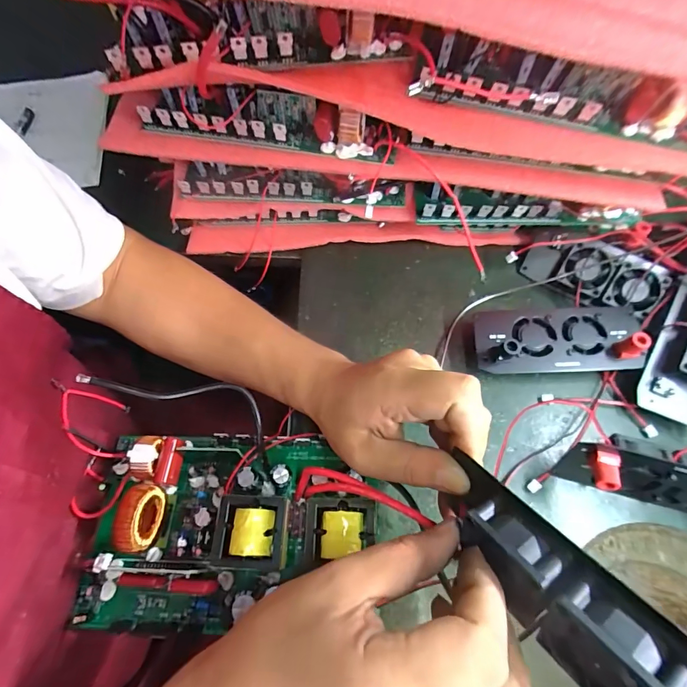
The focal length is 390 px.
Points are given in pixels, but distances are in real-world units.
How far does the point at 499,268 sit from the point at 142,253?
337 millimetres

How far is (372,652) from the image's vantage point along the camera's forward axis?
13.9cm

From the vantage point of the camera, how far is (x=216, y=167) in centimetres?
37.7

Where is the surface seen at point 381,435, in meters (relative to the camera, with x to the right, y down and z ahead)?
(0.022, 0.054, 0.231)

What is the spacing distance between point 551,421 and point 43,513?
0.367m

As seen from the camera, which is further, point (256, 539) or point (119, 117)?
point (119, 117)

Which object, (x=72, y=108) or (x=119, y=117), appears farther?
(x=72, y=108)

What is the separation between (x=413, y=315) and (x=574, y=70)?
0.695 feet

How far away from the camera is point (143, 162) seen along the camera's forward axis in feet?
1.339

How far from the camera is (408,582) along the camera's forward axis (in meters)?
0.178

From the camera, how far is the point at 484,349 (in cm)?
34.1

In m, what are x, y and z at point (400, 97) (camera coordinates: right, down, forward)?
(0.038, -0.166, 0.267)

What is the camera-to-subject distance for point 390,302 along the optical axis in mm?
381

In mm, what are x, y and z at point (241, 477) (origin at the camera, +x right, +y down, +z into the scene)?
(-72, 95, 280)

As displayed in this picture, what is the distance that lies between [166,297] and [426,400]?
0.233m

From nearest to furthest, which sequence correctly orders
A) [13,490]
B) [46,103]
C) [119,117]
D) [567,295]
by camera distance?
[13,490], [119,117], [567,295], [46,103]

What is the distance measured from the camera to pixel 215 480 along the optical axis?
0.302 meters

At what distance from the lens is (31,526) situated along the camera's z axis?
22.4 centimetres

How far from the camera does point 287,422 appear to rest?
0.326 m

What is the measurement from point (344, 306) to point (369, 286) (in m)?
0.033

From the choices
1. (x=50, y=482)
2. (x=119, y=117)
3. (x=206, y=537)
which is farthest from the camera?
(x=119, y=117)

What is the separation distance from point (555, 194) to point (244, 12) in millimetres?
265

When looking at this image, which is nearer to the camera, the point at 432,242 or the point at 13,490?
the point at 13,490
